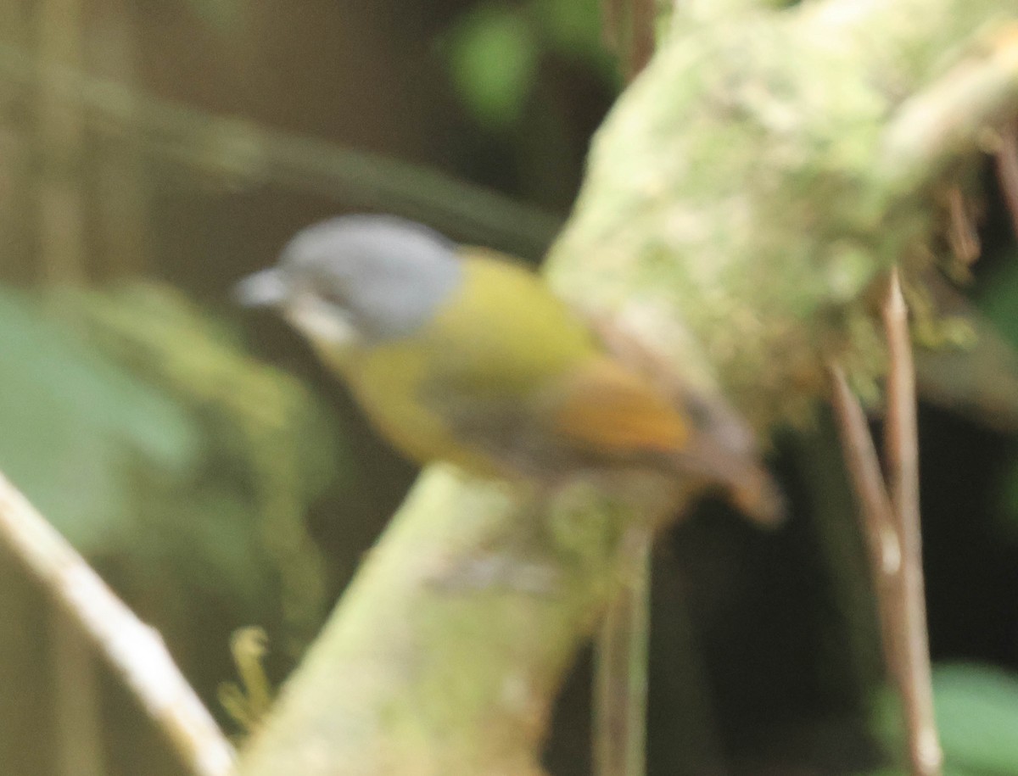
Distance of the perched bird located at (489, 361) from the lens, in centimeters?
roughly 32.4 cm

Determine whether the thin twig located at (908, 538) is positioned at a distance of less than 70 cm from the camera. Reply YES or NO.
YES

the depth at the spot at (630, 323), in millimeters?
roughly 312 mm

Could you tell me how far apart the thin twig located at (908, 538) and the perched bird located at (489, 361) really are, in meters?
roughly 0.086 m

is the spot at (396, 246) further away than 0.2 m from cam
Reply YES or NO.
YES

